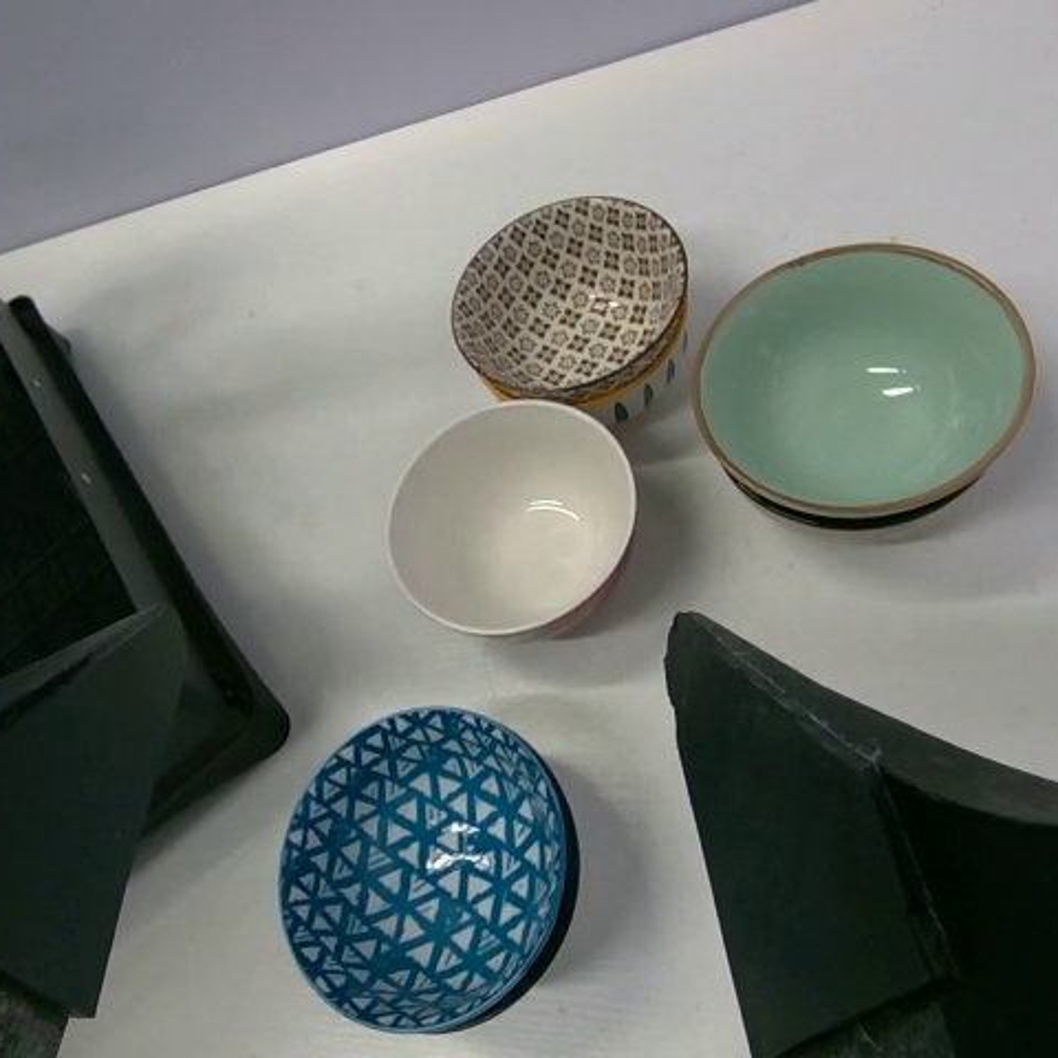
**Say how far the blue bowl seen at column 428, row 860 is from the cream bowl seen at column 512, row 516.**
16.8 centimeters

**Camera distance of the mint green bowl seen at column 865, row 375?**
36.3 centimeters

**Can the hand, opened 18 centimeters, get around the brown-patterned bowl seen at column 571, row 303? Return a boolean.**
True

